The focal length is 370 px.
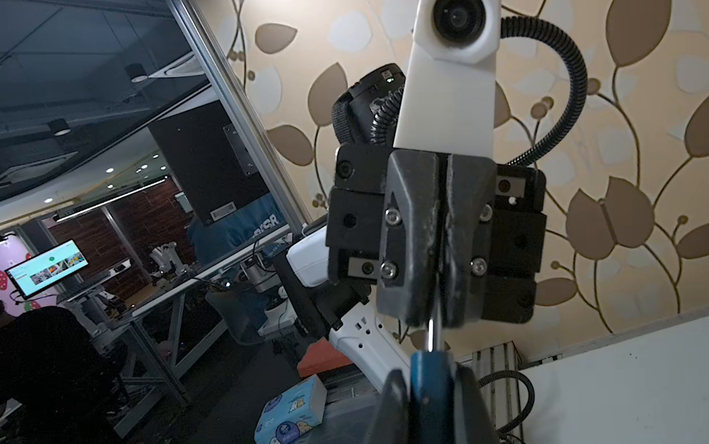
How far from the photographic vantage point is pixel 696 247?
567mm

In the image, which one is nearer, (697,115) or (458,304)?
(458,304)

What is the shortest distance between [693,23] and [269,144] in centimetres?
76.8

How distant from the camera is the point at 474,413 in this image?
0.077 m

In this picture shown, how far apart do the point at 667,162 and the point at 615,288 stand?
24.3 cm

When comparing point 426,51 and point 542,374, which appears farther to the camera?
point 542,374

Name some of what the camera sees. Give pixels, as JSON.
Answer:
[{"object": "thin metal shaft", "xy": [430, 336]}]

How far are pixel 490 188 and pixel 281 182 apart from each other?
68.0 cm

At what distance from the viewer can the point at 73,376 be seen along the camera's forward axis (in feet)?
7.793

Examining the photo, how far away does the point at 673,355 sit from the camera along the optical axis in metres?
0.526

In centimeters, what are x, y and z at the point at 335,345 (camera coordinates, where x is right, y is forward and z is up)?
(-1.7, 50.9, -14.4)

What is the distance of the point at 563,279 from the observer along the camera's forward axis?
0.673 metres

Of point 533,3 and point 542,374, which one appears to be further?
point 542,374

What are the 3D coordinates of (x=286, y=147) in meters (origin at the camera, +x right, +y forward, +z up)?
(-0.126, 0.773, 0.142)

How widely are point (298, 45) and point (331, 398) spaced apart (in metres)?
0.741

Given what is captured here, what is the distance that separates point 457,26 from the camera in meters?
0.141

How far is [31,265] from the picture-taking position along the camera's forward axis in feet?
10.279

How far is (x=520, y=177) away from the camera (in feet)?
0.549
